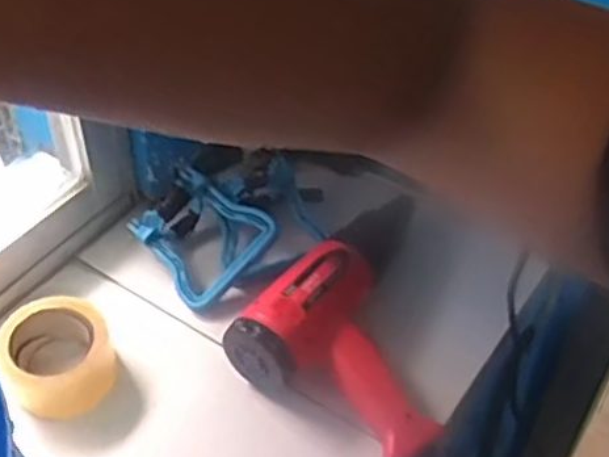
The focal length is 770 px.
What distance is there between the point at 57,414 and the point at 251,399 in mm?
176

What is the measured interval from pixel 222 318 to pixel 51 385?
188 millimetres

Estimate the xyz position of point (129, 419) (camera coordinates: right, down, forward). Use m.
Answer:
(-0.158, 0.173, 0.681)

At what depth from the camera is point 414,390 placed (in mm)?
696

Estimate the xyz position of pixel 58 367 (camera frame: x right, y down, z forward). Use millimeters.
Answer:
(-244, 138, 739)

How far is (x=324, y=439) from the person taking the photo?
68.9cm

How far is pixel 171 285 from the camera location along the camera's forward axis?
78.6 cm

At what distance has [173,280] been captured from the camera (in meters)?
0.785

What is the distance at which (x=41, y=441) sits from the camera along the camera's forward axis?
66.0cm

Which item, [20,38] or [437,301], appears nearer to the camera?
[20,38]

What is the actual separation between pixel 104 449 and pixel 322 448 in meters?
0.192

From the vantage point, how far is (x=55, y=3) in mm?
232

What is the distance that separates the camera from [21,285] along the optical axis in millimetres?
803

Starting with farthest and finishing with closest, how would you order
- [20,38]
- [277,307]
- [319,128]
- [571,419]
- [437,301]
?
[571,419] > [437,301] > [277,307] > [319,128] > [20,38]

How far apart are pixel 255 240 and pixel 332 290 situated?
0.099m

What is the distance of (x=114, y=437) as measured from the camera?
669 mm

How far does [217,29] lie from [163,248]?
550 mm

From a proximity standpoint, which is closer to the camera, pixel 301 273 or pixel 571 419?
pixel 301 273

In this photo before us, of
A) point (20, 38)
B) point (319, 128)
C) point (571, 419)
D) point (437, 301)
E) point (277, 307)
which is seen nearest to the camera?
point (20, 38)

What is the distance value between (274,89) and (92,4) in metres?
0.071

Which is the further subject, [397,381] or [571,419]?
[571,419]

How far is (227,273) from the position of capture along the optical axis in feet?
2.541

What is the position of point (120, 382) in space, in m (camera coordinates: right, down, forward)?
(-0.173, 0.145, 0.705)
